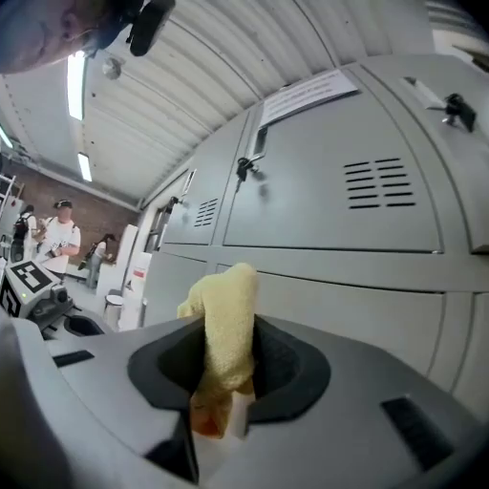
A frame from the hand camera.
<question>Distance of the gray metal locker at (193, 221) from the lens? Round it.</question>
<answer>Maybe 34 centimeters.</answer>
